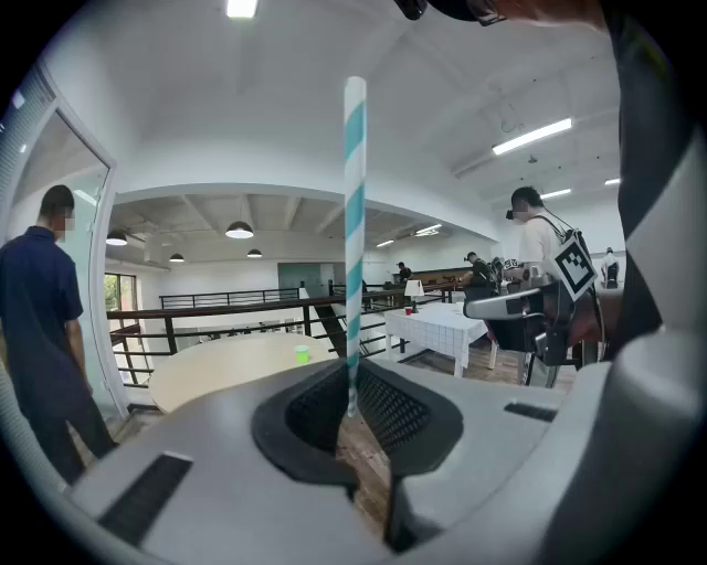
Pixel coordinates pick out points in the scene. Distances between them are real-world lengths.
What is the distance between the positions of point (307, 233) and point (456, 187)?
626.8cm

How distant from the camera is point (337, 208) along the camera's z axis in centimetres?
545.1

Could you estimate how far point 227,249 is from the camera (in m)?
5.828

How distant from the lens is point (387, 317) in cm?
189.7

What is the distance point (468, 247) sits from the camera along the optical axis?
5.640 meters

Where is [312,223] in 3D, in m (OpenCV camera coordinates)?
(-1.713, -2.378, 6.714)

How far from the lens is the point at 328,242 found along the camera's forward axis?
8.076 meters

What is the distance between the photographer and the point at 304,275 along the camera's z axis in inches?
308.87

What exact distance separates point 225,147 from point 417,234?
6.713m

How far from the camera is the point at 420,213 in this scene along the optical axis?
252.6cm

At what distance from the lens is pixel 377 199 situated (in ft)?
6.881

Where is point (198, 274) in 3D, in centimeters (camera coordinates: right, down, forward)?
(-633.4, -22.3, 538.9)

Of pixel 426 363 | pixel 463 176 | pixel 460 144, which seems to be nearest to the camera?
pixel 426 363

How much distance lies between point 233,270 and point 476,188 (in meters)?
9.232

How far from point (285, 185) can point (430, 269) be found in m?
6.752

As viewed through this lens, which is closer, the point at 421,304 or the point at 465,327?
the point at 465,327

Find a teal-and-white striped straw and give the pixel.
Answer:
(354,222)

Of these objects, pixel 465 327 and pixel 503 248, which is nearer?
pixel 465 327
